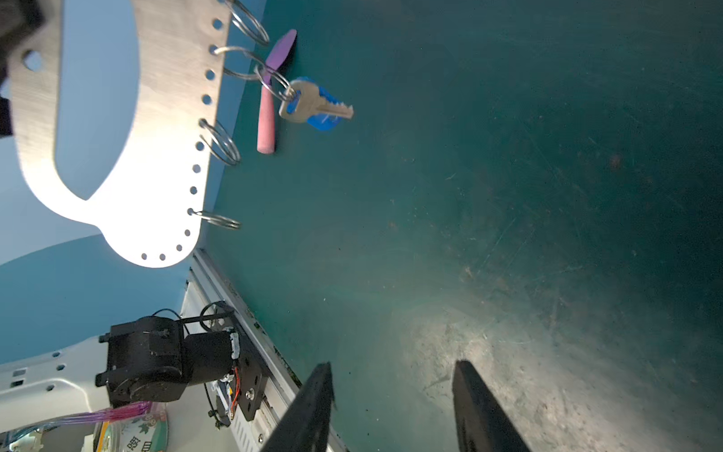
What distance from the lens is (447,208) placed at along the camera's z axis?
0.797 ft

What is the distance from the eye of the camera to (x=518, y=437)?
6.7 centimetres

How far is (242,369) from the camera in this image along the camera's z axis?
1.483 ft

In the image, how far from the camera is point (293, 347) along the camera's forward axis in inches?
15.24

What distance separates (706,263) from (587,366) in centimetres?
7.6

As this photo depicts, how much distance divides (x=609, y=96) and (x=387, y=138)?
187mm

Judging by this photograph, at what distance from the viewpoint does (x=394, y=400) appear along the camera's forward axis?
0.868 feet

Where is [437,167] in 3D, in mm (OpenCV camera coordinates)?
(67, -48, 254)

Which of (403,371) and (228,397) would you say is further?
(228,397)

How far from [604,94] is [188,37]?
22.5cm

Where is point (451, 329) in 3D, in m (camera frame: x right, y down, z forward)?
(0.070, 0.072, 0.230)

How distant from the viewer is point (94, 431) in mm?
1126

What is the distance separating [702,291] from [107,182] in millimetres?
295

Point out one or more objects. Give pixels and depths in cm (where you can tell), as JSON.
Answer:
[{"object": "small silvery key", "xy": [312, 104]}, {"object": "flat grey D-shaped metal plate", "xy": [165, 97], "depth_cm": 14.1}]

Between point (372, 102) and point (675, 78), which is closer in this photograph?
point (675, 78)

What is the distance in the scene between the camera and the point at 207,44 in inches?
5.16

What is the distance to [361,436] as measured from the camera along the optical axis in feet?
0.95

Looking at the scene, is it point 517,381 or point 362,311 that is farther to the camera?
point 362,311
